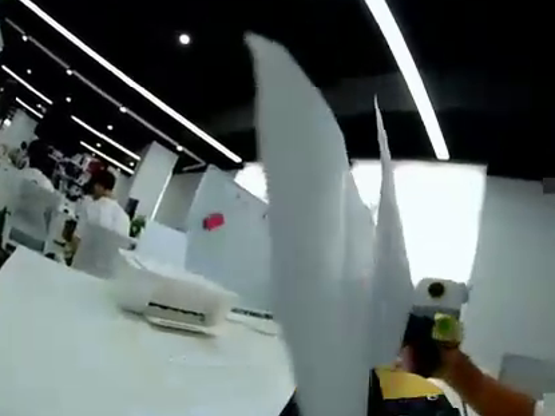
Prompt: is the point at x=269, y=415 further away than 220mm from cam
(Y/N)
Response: Y

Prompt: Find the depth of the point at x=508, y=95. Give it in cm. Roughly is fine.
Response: About 174cm.

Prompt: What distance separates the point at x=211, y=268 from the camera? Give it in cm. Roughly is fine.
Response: About 134cm.

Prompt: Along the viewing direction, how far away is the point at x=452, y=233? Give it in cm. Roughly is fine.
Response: I'd estimate 241cm.

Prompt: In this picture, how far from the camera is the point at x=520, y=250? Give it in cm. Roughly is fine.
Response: 184cm or so.

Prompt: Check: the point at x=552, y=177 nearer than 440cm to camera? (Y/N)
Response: Y

